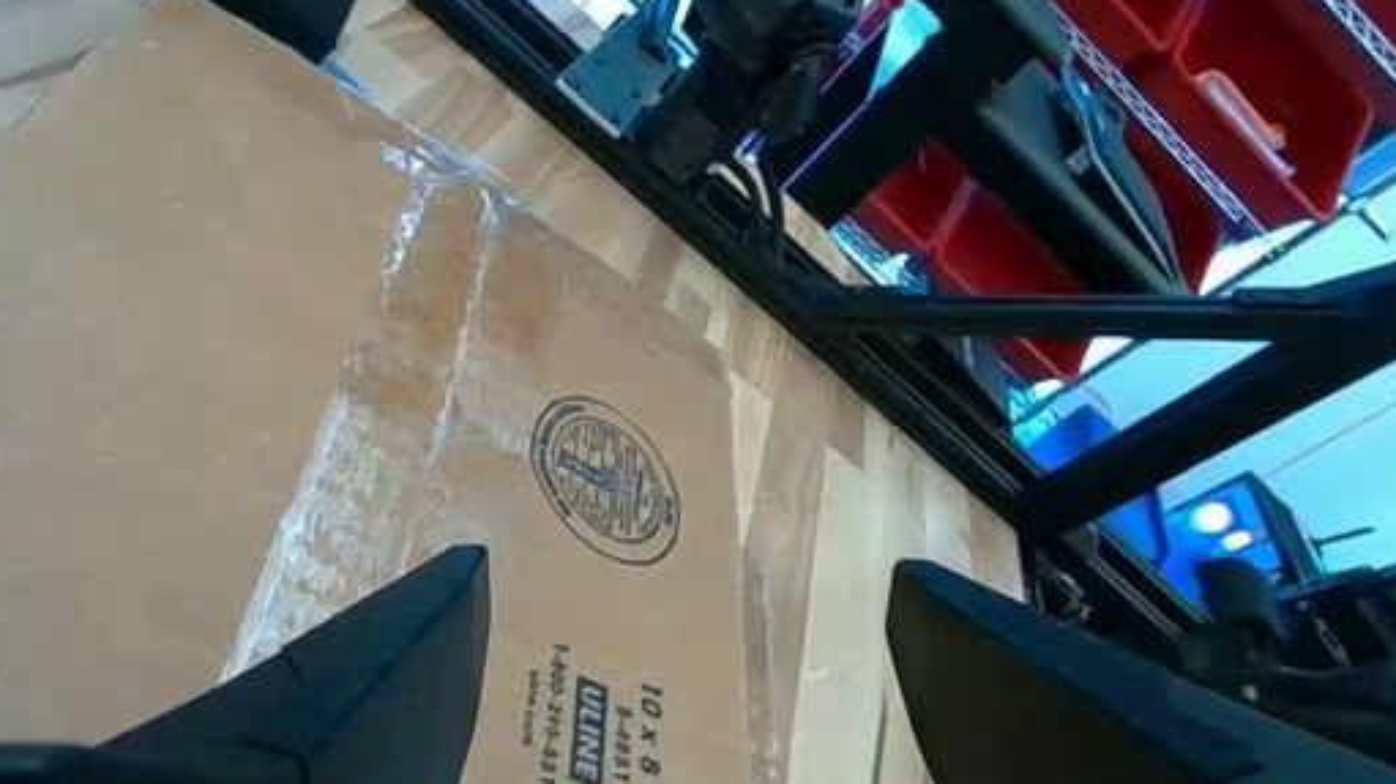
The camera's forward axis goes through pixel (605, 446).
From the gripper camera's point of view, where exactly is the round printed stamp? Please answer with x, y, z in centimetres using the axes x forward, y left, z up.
(25.7, -0.1, -0.8)
